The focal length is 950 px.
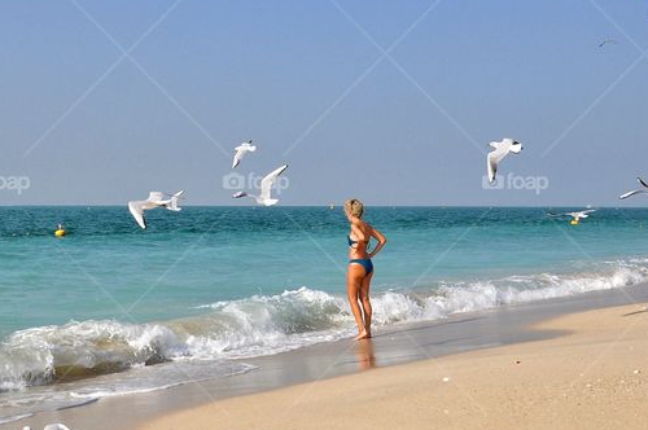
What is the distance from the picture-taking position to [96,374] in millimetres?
12636

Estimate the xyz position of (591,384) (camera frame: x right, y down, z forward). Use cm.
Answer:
(247, 157, 917)

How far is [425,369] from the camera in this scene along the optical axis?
10.9 m

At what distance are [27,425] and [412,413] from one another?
372 centimetres

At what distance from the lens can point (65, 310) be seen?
57.5 feet

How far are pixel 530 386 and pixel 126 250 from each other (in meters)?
27.6

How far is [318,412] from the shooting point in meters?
8.81

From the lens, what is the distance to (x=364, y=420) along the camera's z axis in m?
8.31

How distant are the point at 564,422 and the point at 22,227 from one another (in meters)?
53.0

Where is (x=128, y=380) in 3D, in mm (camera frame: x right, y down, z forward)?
(-2495, 2120, 12048)

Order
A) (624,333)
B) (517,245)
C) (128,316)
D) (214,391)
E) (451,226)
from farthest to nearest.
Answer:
1. (451,226)
2. (517,245)
3. (128,316)
4. (624,333)
5. (214,391)

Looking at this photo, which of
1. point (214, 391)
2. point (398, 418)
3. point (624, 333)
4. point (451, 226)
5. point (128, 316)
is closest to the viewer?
point (398, 418)

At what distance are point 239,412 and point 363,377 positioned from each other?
1910 mm

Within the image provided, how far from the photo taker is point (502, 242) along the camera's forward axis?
46209 mm

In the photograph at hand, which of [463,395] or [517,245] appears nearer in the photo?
[463,395]

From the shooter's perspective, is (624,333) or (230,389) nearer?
(230,389)

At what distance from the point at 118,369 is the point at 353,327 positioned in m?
5.51

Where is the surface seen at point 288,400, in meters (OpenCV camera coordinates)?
(-0.36, 1.86, 9.57)

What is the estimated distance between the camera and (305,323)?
1745 cm

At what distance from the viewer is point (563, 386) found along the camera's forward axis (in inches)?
359

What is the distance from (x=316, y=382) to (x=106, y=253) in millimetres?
23438

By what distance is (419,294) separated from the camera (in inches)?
820

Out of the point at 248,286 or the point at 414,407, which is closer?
the point at 414,407
